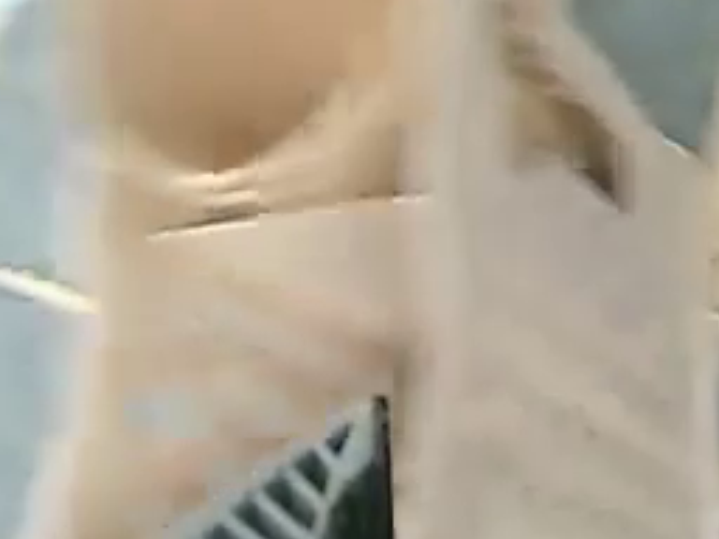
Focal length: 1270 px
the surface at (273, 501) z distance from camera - 114 millimetres
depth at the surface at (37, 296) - 484 millimetres
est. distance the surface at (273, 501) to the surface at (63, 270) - 378 millimetres
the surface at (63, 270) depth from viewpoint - 478 millimetres
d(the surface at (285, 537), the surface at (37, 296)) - 392 millimetres
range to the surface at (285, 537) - 108 millimetres
